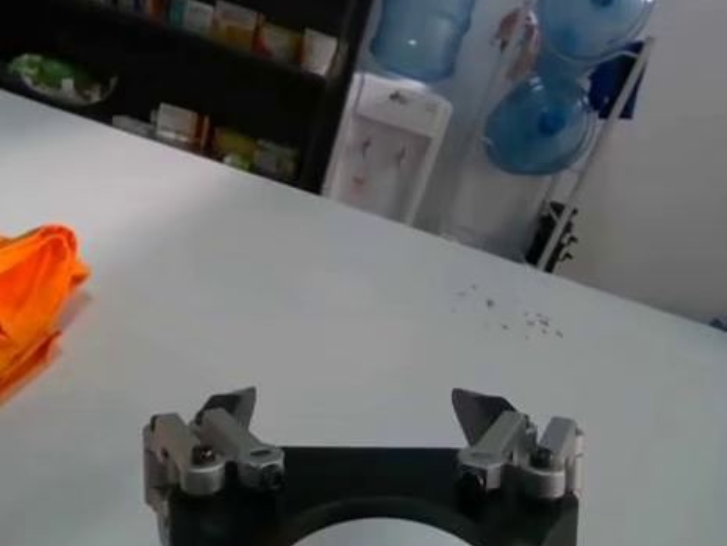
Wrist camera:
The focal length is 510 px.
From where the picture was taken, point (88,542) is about 19 centimetres away.
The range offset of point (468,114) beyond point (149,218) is 136 centimetres.
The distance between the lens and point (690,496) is 34 centimetres.
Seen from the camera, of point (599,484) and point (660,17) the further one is point (660,17).
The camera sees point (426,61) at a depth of 150 centimetres.
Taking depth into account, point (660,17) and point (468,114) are 63 centimetres apart.
